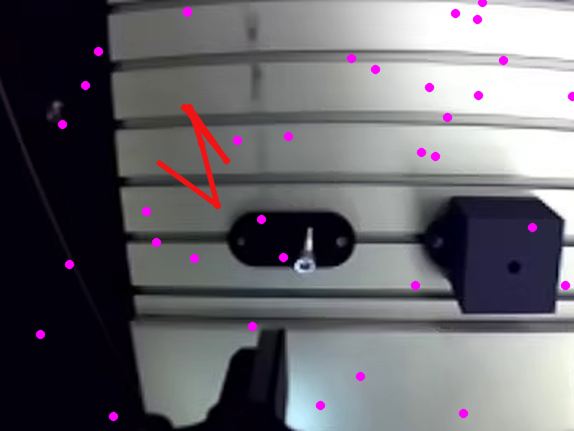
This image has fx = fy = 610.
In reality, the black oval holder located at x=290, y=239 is 0.047 m wide.
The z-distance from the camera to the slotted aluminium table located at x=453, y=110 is 0.468 m.
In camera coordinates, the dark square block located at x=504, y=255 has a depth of 0.434 m.
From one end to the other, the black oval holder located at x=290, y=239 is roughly 0.106 m.
